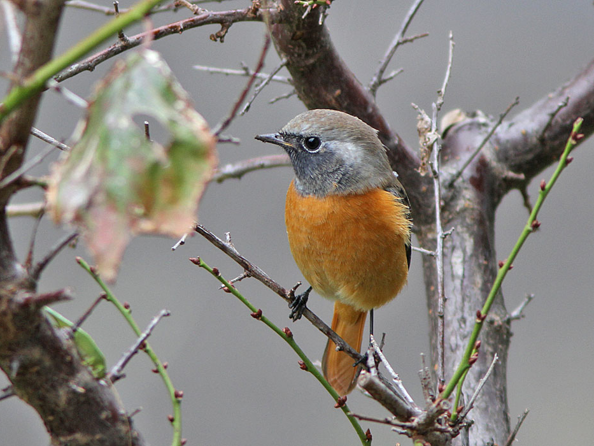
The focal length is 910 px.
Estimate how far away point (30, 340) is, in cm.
27.7
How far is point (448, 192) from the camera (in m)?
0.535
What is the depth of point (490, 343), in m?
0.497
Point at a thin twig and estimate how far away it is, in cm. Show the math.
Location: (438, 220)
Opposite edges: (438, 383), (451, 33)
Size in the image = √((451 − 438)² + (383 − 33)²) = 350 px
Physical size ≈ 15.0 cm
Depth = focal length × physical size / size in the image = 910 × 15.0 / 350 = 39.0 cm
